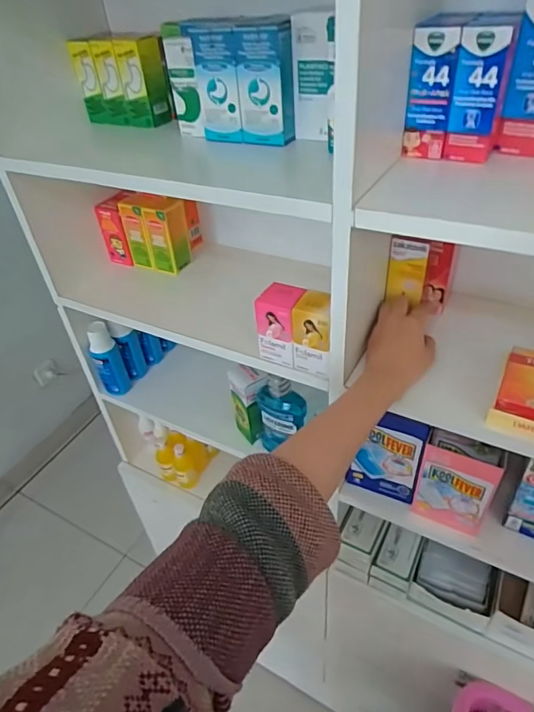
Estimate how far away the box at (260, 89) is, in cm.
54.2
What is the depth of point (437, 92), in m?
0.449
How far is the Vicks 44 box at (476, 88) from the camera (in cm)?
45.6
